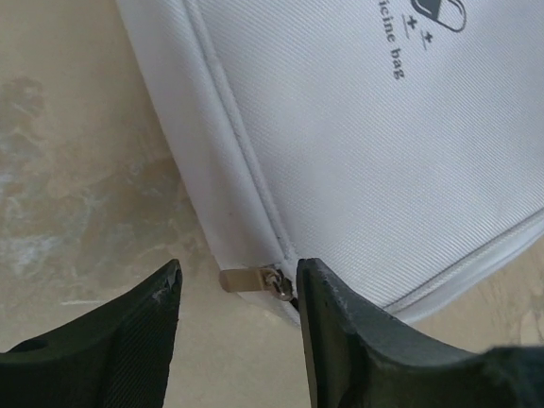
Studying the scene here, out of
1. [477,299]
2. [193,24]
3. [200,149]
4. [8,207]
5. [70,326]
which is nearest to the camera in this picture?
[70,326]

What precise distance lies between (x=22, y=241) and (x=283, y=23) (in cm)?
16.8

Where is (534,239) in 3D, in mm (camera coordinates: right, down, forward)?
(141, 19, 218)

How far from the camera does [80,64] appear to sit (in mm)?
219

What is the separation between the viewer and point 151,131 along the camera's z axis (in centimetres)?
23.2

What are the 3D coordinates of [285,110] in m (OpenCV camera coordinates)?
(0.005, -0.038, 0.164)

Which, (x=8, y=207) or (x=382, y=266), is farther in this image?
(x=8, y=207)

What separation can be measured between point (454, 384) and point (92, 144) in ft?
0.72

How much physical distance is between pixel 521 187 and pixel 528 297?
18.4 cm

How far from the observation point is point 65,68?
21.6 centimetres

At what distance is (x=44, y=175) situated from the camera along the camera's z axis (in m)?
0.21

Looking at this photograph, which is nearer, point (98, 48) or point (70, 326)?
point (70, 326)

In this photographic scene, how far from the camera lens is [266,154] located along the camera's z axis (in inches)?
6.40

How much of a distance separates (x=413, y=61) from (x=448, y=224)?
78mm

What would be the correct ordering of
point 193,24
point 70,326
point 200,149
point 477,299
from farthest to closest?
1. point 477,299
2. point 200,149
3. point 193,24
4. point 70,326

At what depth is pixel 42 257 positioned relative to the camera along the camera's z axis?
210 millimetres

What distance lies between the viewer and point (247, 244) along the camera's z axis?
0.17 meters

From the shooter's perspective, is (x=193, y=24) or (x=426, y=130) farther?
(x=426, y=130)

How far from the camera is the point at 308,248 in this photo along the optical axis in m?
0.17

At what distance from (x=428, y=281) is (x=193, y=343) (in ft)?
0.45

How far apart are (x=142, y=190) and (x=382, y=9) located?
155 mm

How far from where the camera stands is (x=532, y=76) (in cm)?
22.1

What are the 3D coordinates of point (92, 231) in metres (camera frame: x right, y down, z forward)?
(-0.098, 0.015, 0.219)
